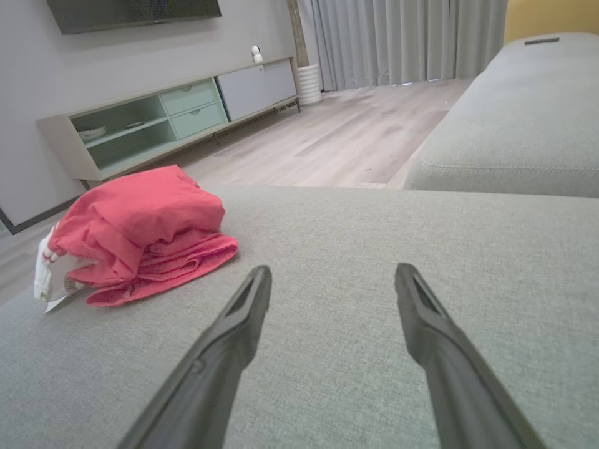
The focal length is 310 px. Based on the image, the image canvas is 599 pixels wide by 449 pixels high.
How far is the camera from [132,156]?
205.3 centimetres

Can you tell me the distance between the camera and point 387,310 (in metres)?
0.211

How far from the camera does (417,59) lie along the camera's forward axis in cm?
328.5

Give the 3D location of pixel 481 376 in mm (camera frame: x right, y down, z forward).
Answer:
(39, 32, 59)

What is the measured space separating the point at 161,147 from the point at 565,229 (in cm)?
223.8

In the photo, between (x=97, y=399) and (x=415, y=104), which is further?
(x=415, y=104)

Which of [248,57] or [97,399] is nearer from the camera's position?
[97,399]

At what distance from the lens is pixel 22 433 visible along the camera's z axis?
21.9 centimetres

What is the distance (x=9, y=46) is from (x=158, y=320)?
221.0 centimetres

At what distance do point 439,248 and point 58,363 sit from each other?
0.342m

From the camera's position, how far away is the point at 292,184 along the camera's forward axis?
4.999 ft

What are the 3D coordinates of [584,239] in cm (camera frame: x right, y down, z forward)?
(23.3, 1.1, 22.6)

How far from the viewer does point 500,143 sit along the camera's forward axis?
51.1 cm

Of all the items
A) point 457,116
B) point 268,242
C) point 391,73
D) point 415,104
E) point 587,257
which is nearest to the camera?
point 587,257

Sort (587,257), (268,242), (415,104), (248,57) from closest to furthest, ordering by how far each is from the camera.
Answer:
(587,257), (268,242), (415,104), (248,57)

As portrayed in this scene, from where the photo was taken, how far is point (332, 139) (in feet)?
6.795

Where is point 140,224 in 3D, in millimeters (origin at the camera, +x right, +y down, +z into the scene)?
(-149, 1, 305)

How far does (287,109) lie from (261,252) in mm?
3311

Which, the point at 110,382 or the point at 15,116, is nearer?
the point at 110,382

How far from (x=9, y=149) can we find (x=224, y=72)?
1.358 meters

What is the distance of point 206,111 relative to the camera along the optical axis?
2300 millimetres

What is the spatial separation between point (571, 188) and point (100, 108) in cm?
212.2

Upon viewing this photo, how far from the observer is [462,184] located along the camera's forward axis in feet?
1.682
